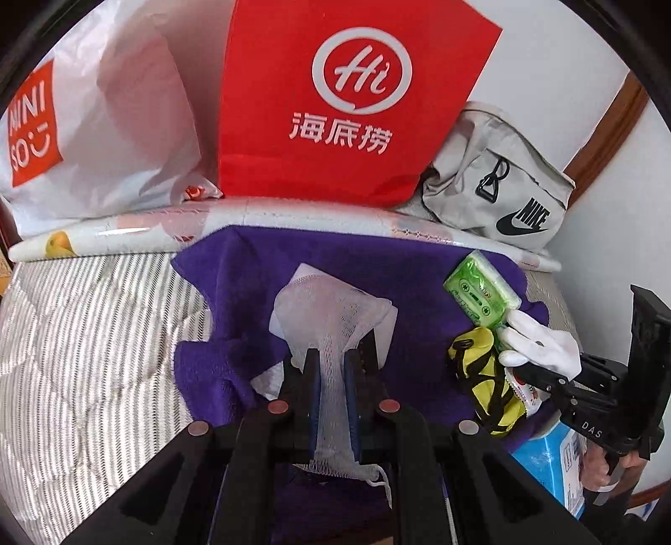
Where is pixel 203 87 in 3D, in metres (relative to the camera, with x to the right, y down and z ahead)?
(-0.118, -0.188, 0.160)

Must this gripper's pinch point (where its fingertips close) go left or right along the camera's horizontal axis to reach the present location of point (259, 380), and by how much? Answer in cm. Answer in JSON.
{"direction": "left", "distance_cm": 4.6}

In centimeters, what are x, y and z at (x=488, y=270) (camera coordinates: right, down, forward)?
(15.0, -1.9, 21.4)

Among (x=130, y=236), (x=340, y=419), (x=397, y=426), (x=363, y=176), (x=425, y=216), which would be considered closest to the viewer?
(x=397, y=426)

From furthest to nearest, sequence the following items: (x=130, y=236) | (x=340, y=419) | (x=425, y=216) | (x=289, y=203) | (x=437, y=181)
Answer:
(x=425, y=216) > (x=437, y=181) > (x=289, y=203) > (x=130, y=236) > (x=340, y=419)

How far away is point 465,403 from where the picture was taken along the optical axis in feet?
0.611

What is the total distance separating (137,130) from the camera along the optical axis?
4.74 inches

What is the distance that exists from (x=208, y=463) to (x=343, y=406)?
8.6 centimetres

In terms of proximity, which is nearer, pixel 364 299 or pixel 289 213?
pixel 364 299

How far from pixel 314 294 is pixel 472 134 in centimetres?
26.5

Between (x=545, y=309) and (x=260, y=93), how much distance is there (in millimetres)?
370

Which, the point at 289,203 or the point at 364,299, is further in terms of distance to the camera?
the point at 289,203

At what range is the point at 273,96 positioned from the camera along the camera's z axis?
6.42 inches

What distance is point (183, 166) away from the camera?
191 mm

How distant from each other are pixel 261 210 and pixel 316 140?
0.280 feet

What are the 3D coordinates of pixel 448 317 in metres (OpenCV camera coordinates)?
(0.116, 0.027, 0.237)

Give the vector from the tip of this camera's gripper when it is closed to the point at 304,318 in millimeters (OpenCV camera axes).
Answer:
(-16, -18, 26)

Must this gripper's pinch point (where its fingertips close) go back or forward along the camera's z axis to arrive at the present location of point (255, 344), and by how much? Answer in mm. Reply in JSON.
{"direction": "forward", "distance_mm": 28}

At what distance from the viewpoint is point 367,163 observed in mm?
237

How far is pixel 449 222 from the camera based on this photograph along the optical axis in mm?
308

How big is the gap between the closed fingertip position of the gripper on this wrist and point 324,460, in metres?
0.054

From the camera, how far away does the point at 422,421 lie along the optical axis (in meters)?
0.067

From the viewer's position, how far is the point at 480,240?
28.0 cm

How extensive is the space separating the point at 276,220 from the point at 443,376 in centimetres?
19.0

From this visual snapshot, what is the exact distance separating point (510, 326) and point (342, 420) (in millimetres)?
178

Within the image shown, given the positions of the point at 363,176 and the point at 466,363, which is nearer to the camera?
the point at 466,363

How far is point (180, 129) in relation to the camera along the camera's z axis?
165 millimetres
